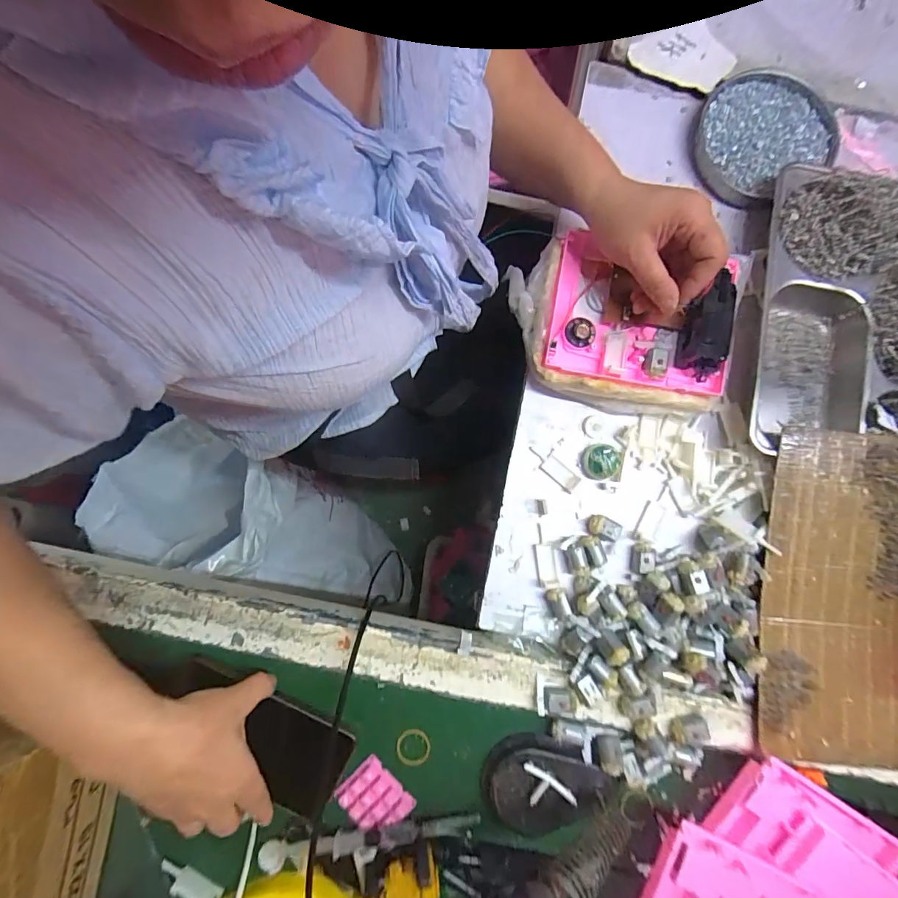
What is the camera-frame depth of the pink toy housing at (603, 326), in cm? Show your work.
Edge pixels: (542, 306), (731, 340)
Real size across the line of sight ≈ 17.6 cm
Size in the image = √((731 − 542)² + (340 − 306)²) = 192 px
Focal length ≈ 430 px
Distance = focal length × real size ÷ size in the image = 430 × 17.6 ÷ 192 = 39.4 cm
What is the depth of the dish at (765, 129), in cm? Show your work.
Edge pixels: (690, 138), (840, 138)
Real size across the line of sight ≈ 15.5 cm
Size in the image = 840 − 690 = 150 px
Distance = focal length × real size ÷ size in the image = 430 × 15.5 ÷ 150 = 44.4 cm
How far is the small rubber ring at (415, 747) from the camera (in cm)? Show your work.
Edge pixels: (413, 728), (413, 767)
Real size across the line of sight ≈ 3.5 cm
Size in the image = 767 − 728 = 39 px
Distance = focal length × real size ÷ size in the image = 430 × 3.5 ÷ 39 = 38.6 cm
